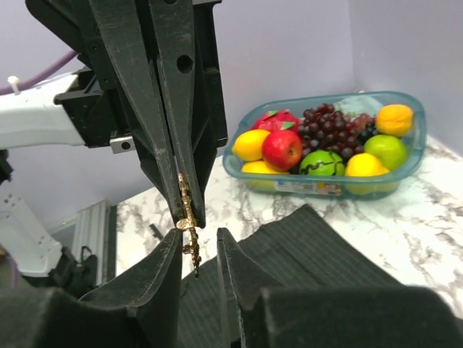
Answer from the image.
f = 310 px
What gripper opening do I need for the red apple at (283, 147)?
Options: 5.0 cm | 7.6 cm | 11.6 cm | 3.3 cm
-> 7.6 cm
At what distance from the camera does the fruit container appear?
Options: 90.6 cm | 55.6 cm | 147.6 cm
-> 55.6 cm
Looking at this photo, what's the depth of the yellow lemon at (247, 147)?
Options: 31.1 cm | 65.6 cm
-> 65.6 cm
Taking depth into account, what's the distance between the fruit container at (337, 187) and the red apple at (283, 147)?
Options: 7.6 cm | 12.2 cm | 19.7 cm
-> 12.2 cm
